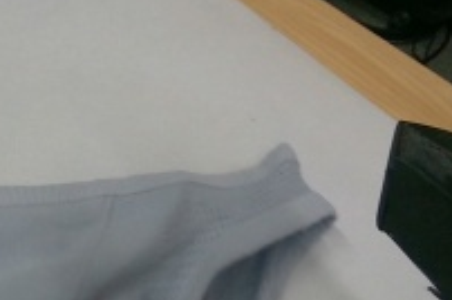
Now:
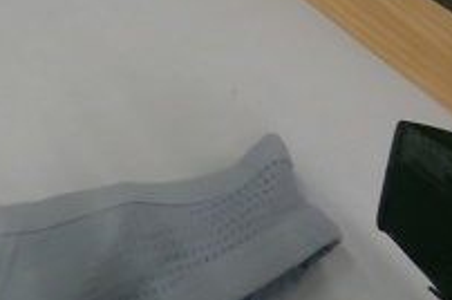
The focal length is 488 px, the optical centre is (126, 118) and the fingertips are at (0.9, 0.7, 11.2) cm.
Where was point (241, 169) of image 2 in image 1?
[262, 167]
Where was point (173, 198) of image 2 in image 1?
[214, 183]
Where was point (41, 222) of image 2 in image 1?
[124, 191]
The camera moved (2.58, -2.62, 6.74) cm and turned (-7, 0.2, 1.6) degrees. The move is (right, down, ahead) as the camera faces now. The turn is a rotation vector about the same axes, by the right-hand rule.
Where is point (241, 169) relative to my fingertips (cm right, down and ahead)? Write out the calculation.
In image 1: (262, 167)
Lens distortion: small
With the camera's turn undone = (262, 167) rotated by (7, -0.2, -1.6) degrees = (260, 103)
Shift in y = 103 - 169 = -66 px
Pixels from centre = 103 - 118 = -15 px
Depth = (focal length * move down - pixels from centre * move ahead) / shift = (488 * (-2.62) - (-15) * 6.74) / (-66) = (-1278.56 - (-101.1)) / (-66) = -1177.46 / (-66) = 17.8 cm
Right of the camera = (x - centre x) * depth / focal length = (241 - 126) * 17.8 / 488 = 4.2 cm
Down from the camera = (y - centre y) * depth / focal length = (169 - 118) * 17.8 / 488 = 1.9 cm
From the fingertips = (right, down, depth) - fingertips = (4.2, 1.9, 17.8) - (0.9, 0.7, 11.2) = (3.3, 1.2, 6.6) cm
Between the fingers? no
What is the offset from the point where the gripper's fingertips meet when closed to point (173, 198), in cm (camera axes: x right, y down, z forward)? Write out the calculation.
In image 1: (214, 183)
Lens distortion: small
With the camera's turn undone = (214, 183) rotated by (7, -0.2, -1.6) degrees = (212, 121)
Shift in y = 121 - 198 = -77 px
Pixels from centre = 121 - 118 = 3 px
Depth = (focal length * move down - pixels from centre * move ahead) / shift = (488 * (-2.62) - 3 * 6.74) / (-77) = (-1278.56 - 20.22) / (-77) = -1298.78 / (-77) = 16.9 cm
Right of the camera = (x - centre x) * depth / focal length = (173 - 126) * 16.9 / 488 = 1.6 cm
Down from the camera = (y - centre y) * depth / focal length = (198 - 118) * 16.9 / 488 = 2.8 cm
From the fingertips = (right, down, depth) - fingertips = (1.6, 2.8, 16.9) - (0.9, 0.7, 11.2) = (0.7, 2.1, 5.7) cm
Between the fingers? no
